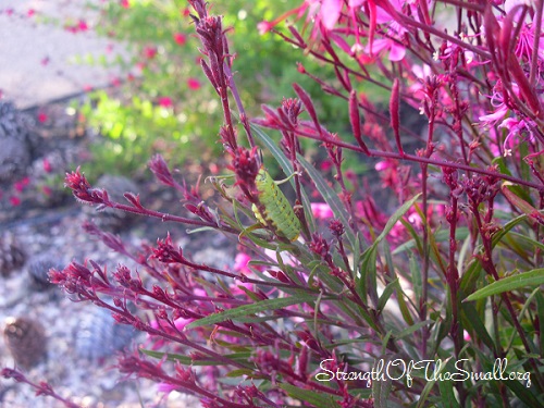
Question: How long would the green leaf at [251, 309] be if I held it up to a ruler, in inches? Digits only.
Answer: 2.4

